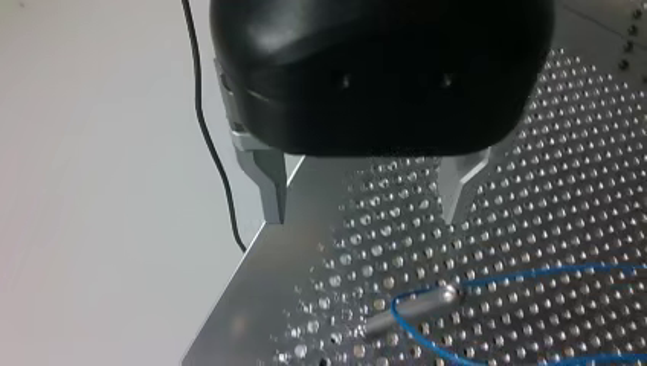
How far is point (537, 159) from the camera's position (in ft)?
1.48

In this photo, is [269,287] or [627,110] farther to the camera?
[627,110]

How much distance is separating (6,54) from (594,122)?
780mm

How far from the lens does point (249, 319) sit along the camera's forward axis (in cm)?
34.7

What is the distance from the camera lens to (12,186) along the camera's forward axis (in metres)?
0.60

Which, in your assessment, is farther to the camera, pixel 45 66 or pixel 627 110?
pixel 45 66

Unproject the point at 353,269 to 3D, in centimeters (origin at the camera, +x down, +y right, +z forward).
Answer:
(5.8, 2.0, 37.6)

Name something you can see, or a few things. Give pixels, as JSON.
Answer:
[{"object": "cable-looped post", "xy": [412, 310]}]

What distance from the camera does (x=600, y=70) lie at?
510 millimetres

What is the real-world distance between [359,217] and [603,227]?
236 mm

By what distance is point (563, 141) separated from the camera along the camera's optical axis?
0.47m

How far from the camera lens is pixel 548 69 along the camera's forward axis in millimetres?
498

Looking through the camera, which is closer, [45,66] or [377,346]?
[377,346]

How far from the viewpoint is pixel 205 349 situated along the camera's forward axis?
334mm

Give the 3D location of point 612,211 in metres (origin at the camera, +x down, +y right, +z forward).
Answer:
(0.013, 0.272, 0.446)

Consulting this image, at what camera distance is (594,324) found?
400 millimetres

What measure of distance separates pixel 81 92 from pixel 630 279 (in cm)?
70.7

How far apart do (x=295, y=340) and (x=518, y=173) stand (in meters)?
0.26
